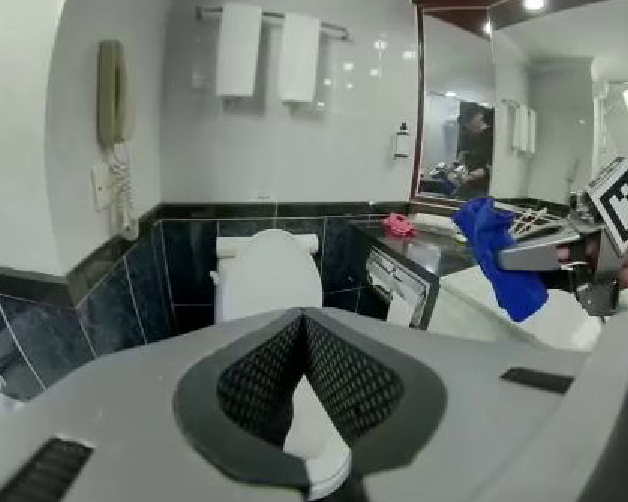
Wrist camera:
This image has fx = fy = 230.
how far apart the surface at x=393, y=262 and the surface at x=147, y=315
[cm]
~83.6 centimeters.
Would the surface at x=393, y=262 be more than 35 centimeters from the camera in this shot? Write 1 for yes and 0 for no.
1
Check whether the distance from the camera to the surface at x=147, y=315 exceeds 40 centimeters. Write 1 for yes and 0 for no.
1
